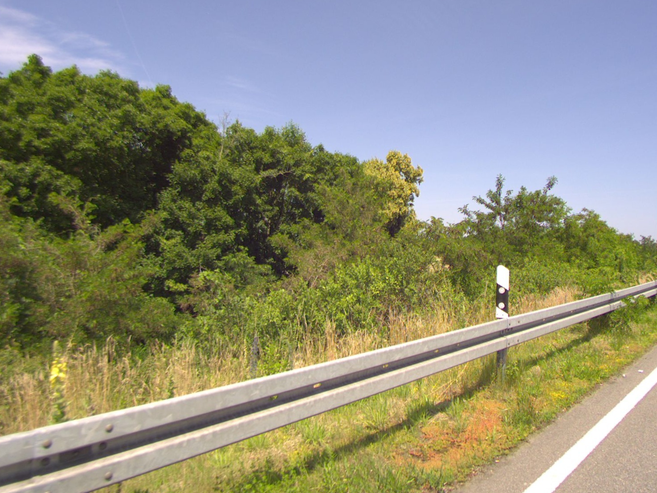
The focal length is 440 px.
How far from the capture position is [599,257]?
21.3 m

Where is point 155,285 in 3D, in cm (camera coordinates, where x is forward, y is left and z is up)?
(2401, 906, -199)

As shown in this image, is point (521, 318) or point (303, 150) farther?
point (303, 150)

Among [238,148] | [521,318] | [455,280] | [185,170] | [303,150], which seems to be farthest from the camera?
[303,150]

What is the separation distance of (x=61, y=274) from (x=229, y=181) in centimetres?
1686

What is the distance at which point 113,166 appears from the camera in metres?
25.9

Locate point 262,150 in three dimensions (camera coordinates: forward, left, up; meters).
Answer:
(28.38, 4.13, 5.86)

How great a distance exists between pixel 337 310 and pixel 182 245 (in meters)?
17.5

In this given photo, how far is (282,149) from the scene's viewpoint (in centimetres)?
2769

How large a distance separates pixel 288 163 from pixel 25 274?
64.6ft

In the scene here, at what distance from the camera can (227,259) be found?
24.0 meters

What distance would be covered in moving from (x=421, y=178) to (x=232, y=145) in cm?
1541

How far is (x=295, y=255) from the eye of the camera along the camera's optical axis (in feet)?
36.5

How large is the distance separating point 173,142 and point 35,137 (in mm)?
8766

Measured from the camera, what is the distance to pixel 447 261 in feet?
36.4

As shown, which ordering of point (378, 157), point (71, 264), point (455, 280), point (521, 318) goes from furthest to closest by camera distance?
point (378, 157) → point (455, 280) → point (521, 318) → point (71, 264)

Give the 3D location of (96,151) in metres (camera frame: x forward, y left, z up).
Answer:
(24.49, 12.33, 4.89)

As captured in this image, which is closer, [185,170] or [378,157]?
[185,170]

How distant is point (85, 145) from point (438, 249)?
17929mm

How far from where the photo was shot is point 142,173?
2888cm

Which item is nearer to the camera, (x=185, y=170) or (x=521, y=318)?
(x=521, y=318)

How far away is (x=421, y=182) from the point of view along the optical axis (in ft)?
114

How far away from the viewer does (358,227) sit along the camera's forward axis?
1112 cm
